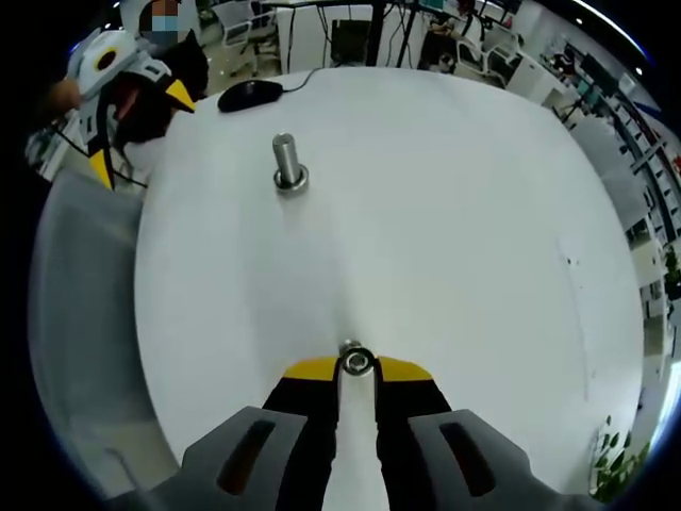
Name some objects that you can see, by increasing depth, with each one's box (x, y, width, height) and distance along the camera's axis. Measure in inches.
- silver metal bolt: [339, 340, 34, 36], 4.8 in
- silver metal bolt: [272, 133, 37, 62], 7.7 in
- black computer mouse: [218, 80, 66, 33], 9.9 in

